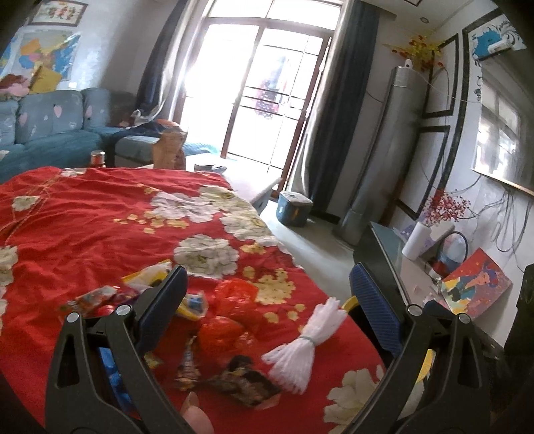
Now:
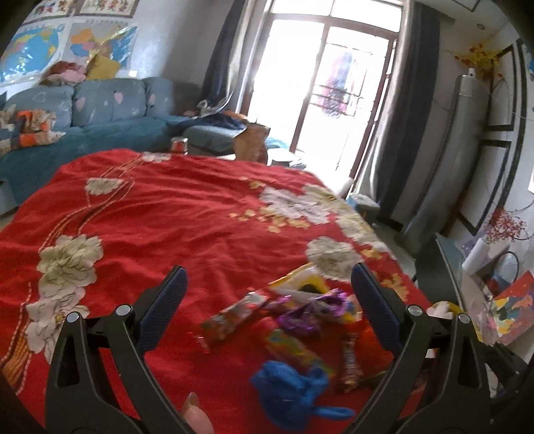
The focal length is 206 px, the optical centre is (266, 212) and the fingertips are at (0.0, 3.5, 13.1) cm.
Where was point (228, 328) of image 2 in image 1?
[80, 313]
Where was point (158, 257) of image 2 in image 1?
[51, 259]
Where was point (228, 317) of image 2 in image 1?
[79, 303]
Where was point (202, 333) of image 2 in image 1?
[61, 314]
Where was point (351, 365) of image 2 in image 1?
[188, 362]
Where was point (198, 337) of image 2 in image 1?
[59, 317]
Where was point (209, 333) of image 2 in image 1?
[65, 314]
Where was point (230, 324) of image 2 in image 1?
[81, 309]
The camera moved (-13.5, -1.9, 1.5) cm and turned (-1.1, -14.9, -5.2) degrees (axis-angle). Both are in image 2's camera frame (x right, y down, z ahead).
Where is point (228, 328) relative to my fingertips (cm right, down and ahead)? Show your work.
In image 1: (80, 313)
Lens distortion: too large to triangulate
Depth by eye ≈ 17.0 cm
Right of the camera ≈ -3.6 cm
Down from the camera ≈ 10.9 cm
Offset = (right, down, depth) − fingertips = (-3.6, 10.9, 17.0) − (0.0, 3.5, 13.1) = (-3.6, 7.4, 3.9) cm
Would the fingertips close on that exact spot? no
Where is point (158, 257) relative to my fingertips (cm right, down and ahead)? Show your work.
In image 1: (51, 259)
Lens distortion: too large to triangulate
Depth by eye ≈ 23.7 cm
Right of the camera ≈ -14.2 cm
Down from the camera ≈ 5.8 cm
Offset = (right, down, depth) − fingertips = (-14.2, 5.8, 23.7) − (0.0, 3.5, 13.1) = (-14.2, 2.3, 10.6) cm
Would the fingertips close on that exact spot? no
